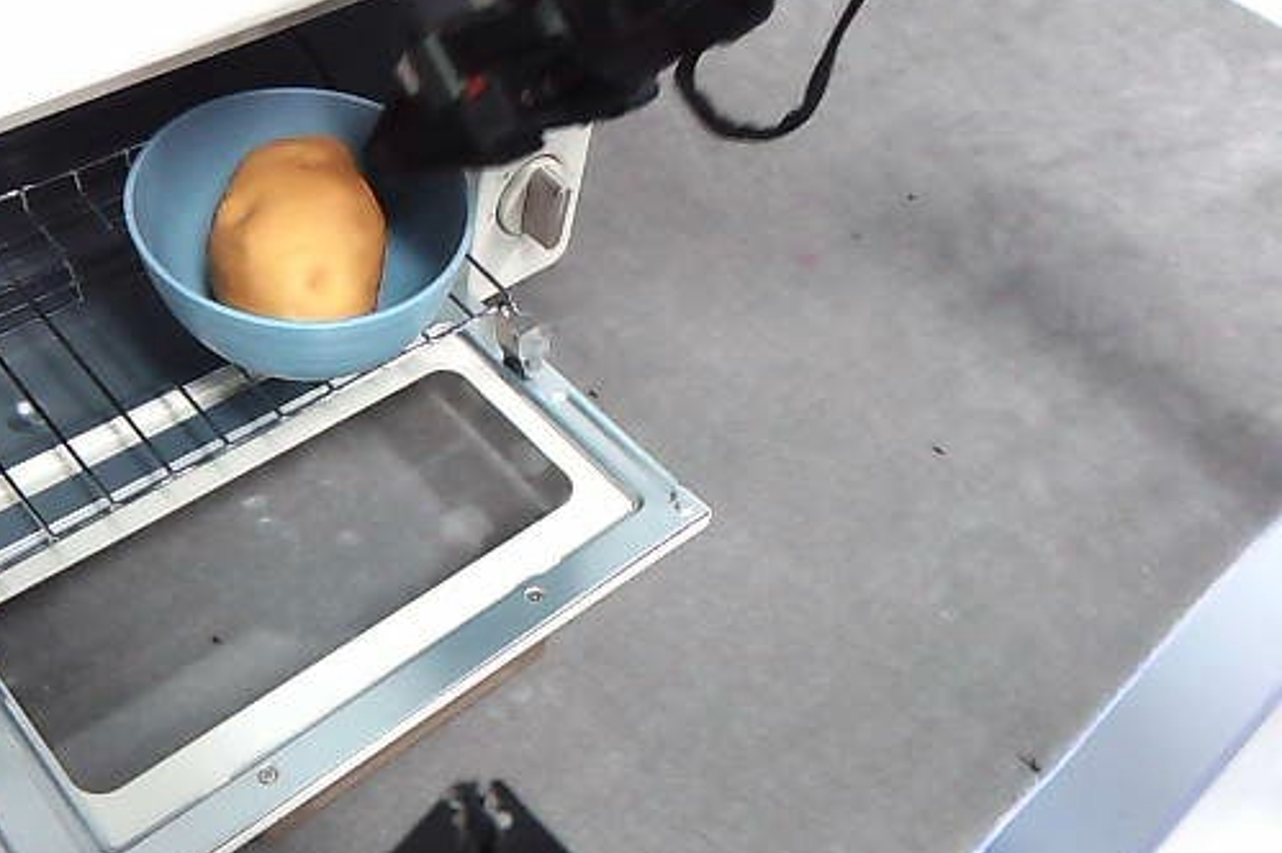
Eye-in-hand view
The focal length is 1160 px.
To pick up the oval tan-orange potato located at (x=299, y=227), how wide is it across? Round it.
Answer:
Approx. 6 centimeters.
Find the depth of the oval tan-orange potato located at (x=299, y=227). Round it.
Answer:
Approx. 40 centimeters.
